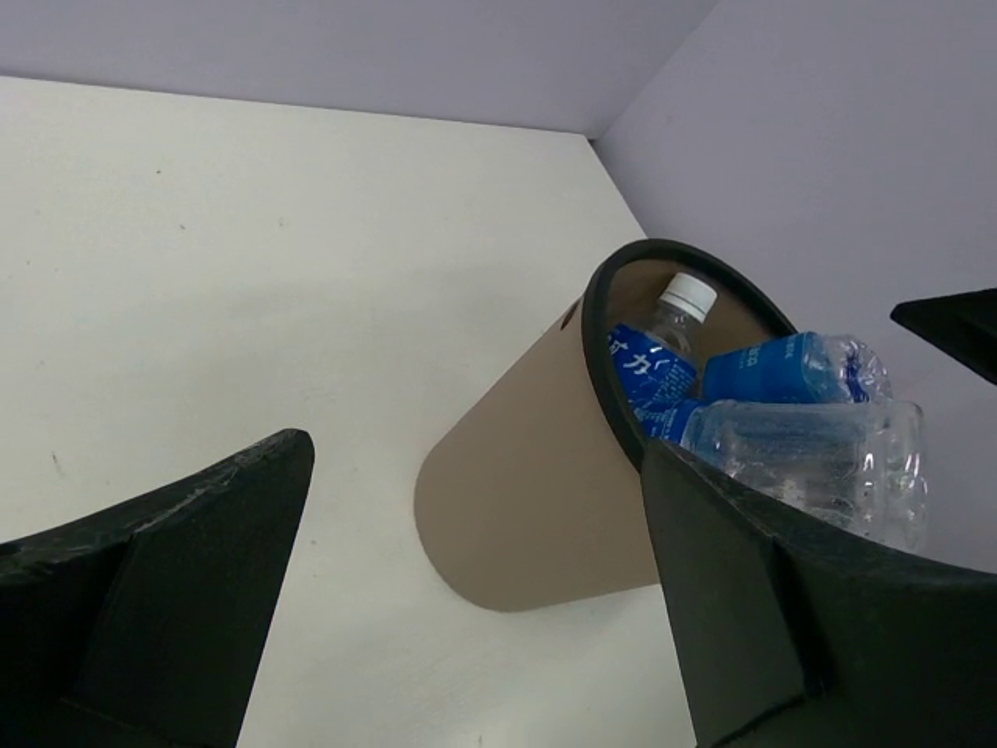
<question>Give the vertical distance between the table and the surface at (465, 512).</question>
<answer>Its height is 8cm.</answer>
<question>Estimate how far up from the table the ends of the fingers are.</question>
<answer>The drop is 30cm.</answer>
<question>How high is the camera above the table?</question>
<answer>The camera is at 42cm.</answer>
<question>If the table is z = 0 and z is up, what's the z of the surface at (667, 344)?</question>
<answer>It's 22cm up.</answer>
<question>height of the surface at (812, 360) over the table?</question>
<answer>It's 28cm up.</answer>
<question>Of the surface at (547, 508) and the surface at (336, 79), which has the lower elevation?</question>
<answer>It's the surface at (336, 79).</answer>
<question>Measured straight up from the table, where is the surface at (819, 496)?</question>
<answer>Its height is 29cm.</answer>
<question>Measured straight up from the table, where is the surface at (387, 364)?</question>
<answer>It's 0cm up.</answer>
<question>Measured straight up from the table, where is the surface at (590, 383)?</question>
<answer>Its height is 23cm.</answer>
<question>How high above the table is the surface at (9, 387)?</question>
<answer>Its height is 0cm.</answer>
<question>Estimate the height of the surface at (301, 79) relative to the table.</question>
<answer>It's 3cm up.</answer>
